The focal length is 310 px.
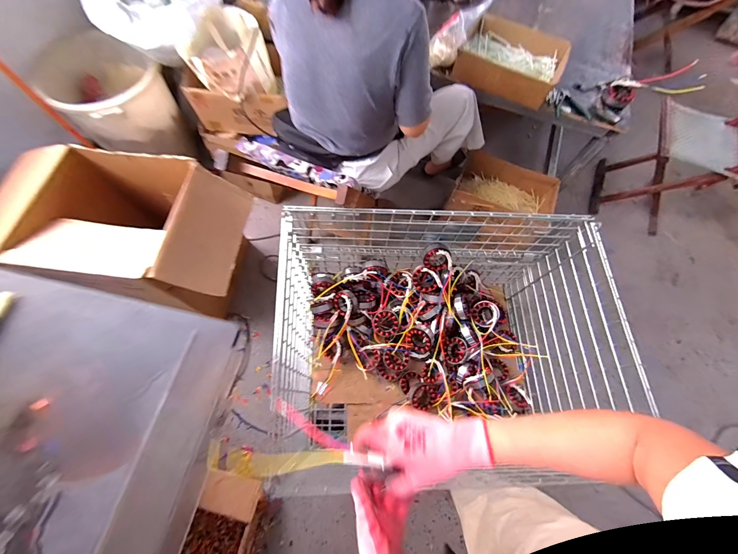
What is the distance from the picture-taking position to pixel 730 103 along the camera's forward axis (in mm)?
1766

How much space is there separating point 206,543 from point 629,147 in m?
2.555

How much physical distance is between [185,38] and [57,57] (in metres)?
0.573

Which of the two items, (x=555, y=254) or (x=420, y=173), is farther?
(x=420, y=173)

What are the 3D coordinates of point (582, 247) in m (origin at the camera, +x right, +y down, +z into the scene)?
(0.562, -0.078, 0.822)

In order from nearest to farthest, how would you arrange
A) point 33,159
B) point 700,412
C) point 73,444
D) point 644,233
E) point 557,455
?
point 557,455 → point 73,444 → point 33,159 → point 700,412 → point 644,233

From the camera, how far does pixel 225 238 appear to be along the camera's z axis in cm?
97.6

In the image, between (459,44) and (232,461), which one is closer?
(459,44)

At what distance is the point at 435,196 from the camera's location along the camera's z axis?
1.514 meters

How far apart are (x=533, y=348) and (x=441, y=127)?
773mm

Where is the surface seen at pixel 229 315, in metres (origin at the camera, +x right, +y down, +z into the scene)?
(-0.543, 0.151, 1.220)

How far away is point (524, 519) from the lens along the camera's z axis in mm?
579

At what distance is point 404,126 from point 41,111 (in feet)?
4.226

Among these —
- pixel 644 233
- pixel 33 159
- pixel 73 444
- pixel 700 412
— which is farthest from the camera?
pixel 644 233

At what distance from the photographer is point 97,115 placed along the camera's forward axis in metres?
1.054

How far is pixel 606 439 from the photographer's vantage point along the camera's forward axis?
0.341 metres

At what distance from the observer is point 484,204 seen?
1175 millimetres

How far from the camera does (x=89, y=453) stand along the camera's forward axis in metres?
0.536

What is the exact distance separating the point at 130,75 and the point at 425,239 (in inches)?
57.39

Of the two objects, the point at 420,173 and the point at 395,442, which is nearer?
the point at 395,442

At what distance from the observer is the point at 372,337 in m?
1.092

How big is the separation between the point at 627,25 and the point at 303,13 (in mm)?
1265

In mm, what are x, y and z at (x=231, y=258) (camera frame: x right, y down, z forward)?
(-431, -59, 979)
